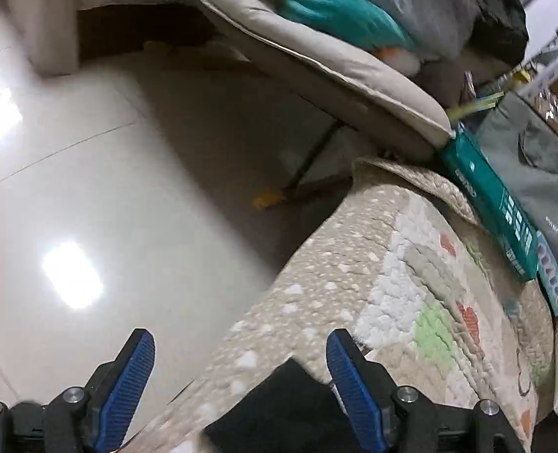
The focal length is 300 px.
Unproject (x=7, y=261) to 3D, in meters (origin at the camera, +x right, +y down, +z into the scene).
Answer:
(-0.481, 0.052, 0.375)

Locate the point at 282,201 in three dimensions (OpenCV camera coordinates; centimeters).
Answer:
(0.8, -5.8, 70.1)

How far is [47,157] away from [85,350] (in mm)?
432

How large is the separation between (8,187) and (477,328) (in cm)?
90.1

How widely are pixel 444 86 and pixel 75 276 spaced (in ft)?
3.088

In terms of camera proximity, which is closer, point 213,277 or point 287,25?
point 287,25

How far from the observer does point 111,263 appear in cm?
49.8

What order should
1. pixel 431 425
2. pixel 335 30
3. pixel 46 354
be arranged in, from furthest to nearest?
1. pixel 335 30
2. pixel 46 354
3. pixel 431 425

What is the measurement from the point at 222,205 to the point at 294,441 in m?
0.600

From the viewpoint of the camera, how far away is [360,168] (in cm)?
52.5

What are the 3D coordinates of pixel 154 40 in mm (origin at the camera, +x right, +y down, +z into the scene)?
(-388, -636, 811)

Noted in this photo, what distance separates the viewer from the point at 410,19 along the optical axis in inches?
17.50

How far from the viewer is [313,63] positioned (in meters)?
0.429

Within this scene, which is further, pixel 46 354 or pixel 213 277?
pixel 213 277

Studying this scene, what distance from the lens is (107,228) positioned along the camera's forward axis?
0.525 metres

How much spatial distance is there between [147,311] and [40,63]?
780 mm

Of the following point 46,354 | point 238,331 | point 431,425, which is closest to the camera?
point 431,425

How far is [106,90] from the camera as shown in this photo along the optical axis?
2.271 ft

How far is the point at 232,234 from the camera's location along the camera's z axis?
2.243 ft

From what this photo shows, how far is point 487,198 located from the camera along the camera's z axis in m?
0.470

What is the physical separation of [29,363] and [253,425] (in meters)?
0.426

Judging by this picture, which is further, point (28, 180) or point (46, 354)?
point (28, 180)

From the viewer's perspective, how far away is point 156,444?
16.5 cm
